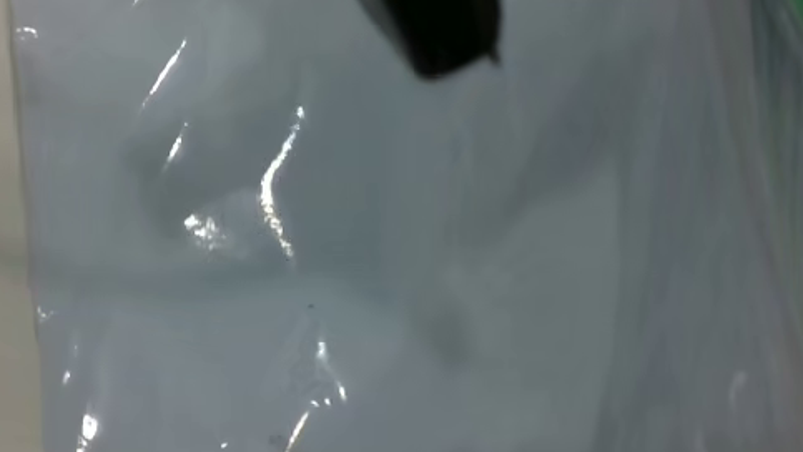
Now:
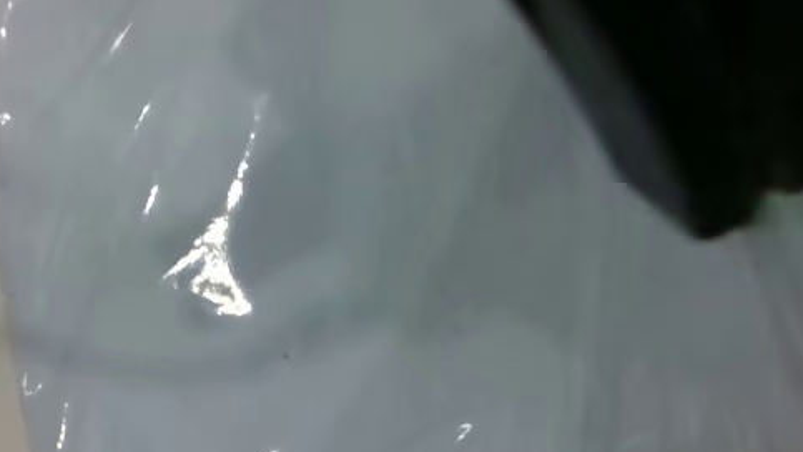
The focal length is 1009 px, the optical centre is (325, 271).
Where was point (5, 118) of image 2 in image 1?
[41, 32]
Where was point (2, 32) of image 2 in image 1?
out of view
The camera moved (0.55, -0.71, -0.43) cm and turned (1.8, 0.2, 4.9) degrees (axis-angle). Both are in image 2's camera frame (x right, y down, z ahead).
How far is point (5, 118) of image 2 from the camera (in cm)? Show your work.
Match in image 1: (41, 32)
Lens distortion: small
Corrected for the turn = (41, 32) rotated by (-1.8, -0.2, -4.9) degrees = (21, 90)
Parallax in y = 90 - 118 = -28 px
Pixels from centre = 90 - 271 = -181 px
Depth = (focal length * move down - pixels from centre * move ahead) / parallax = (1009 * (-0.71) - (-181) * (-0.43)) / (-28) = (-716.39 - 77.83) / (-28) = -794.22 / (-28) = 28.4 cm
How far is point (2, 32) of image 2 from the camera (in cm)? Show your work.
Match in image 1: out of view, so can't triangulate
Depth: about 28.5 cm
